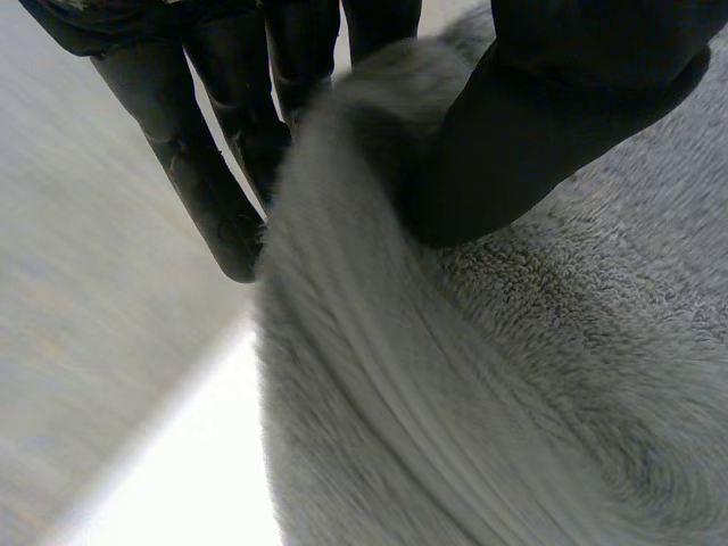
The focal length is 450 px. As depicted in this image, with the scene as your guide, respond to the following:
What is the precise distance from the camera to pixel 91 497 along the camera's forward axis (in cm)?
53.0

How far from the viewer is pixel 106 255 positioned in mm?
538

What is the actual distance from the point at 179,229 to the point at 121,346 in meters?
0.164

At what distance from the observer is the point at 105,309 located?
54.3 cm

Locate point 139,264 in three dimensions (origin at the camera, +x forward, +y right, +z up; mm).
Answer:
(559, -284, 16)

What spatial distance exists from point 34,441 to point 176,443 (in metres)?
0.175

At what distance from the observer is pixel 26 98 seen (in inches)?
18.98

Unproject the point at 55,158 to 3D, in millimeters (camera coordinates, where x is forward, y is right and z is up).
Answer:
(501, -351, 134)

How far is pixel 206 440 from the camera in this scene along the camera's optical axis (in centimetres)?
47.3

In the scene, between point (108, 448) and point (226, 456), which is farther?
point (108, 448)

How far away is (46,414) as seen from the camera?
1.710ft

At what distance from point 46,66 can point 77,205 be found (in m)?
0.152

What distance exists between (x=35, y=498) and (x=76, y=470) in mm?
47

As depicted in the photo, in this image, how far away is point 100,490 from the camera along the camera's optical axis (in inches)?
20.79

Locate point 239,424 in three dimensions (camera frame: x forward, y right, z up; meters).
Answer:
(0.461, -0.130, -0.154)

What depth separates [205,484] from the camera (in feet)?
1.408

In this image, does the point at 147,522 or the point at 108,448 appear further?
the point at 108,448

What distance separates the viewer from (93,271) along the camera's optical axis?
53.3 cm

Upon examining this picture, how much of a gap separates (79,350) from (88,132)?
0.850 feet

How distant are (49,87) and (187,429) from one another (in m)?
0.414
